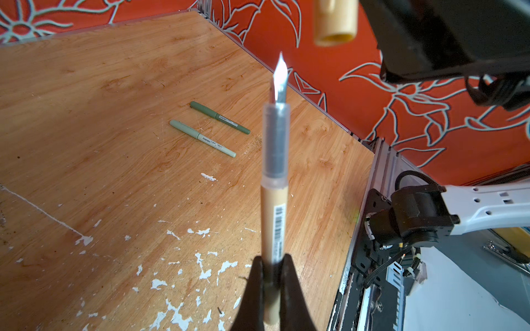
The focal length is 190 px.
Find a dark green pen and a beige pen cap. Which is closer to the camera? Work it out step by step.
Dark green pen: at (196, 106), depth ~ 40.2 cm
Beige pen cap: at (335, 15), depth ~ 5.2 cm
Comparison: 5.2 < 40.2
Closer: beige pen cap
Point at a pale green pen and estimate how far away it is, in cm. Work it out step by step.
Position in the image: (181, 127)
Opposite edges: (170, 121), (235, 154)
Size in pixels = sqrt((235 - 170)**2 + (154 - 121)**2) = 73 px
Actual size ~ 14.0 cm
Distance from the camera = focal length * actual size / size in pixels = 190 * 14.0 / 73 = 36.4 cm
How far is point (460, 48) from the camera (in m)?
0.072
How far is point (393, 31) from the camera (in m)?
0.079
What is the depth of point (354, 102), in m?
0.589
